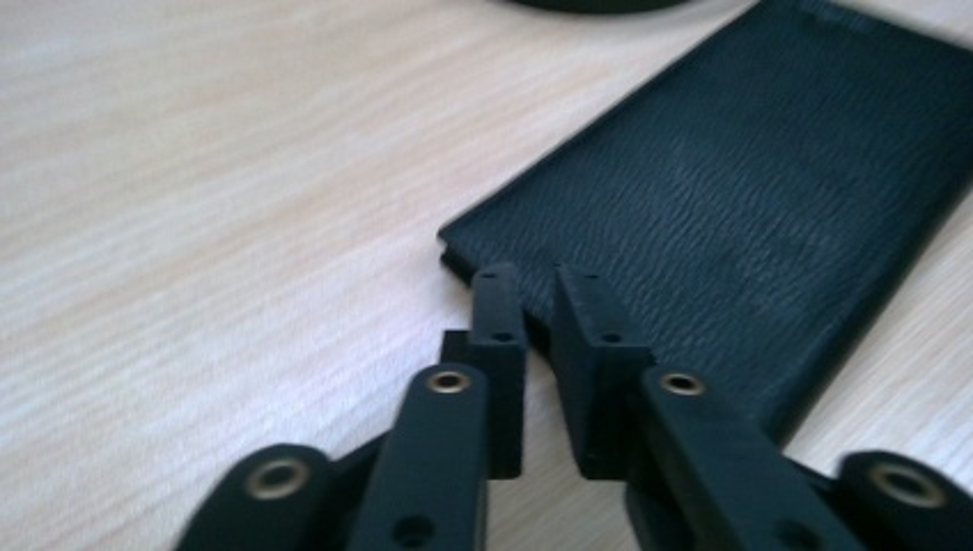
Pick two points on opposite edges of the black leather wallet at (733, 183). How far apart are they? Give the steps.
Actual size ≈ 10.0 cm
Opposite edges: (622, 102), (889, 297)
Size in pixels = sqrt((889 - 622)^2 + (297 - 102)^2) = 331 px
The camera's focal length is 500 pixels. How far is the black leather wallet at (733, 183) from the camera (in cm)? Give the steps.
Distance from the camera = focal length * actual size / size in pixels = 500 * 10.0 / 331 = 15.1 cm
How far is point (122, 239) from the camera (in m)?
0.151
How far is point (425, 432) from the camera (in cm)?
6.0
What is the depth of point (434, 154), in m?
0.172
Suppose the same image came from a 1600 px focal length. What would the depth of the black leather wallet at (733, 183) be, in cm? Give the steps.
Distance from the camera = focal length * actual size / size in pixels = 1600 * 10.0 / 331 = 48.3 cm
